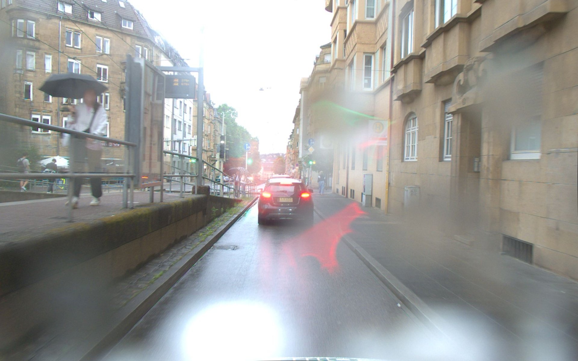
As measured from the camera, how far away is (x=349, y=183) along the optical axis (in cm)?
3121

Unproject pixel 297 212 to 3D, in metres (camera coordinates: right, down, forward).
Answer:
(0.11, 1.00, 14.68)

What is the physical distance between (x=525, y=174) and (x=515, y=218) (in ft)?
2.83

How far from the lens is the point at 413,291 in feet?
20.0

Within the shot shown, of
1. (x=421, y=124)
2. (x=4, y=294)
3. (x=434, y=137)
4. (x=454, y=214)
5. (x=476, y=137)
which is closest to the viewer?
(x=4, y=294)

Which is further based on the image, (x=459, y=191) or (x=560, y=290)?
(x=459, y=191)

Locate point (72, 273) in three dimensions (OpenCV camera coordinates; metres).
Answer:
(-2.10, 0.87, 4.63)

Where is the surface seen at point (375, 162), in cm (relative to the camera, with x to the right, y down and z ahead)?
(382, -68, 2258)

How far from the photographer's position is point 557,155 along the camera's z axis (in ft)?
25.5

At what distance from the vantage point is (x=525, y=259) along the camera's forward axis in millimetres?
8716

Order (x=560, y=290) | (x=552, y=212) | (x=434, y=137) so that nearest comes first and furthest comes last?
(x=560, y=290)
(x=552, y=212)
(x=434, y=137)

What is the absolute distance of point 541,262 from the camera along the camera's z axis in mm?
8186

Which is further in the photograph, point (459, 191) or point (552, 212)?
point (459, 191)

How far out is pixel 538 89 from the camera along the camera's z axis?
8.61 meters

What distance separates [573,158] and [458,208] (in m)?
4.31

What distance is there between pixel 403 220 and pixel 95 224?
12.6m

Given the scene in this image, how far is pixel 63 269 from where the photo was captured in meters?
4.10

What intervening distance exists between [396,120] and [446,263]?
36.7 ft

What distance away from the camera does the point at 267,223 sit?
48.6 ft

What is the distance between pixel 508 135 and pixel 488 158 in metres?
0.59

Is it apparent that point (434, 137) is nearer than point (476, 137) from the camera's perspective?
No

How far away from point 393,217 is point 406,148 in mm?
2393

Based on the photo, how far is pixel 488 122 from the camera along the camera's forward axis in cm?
1087
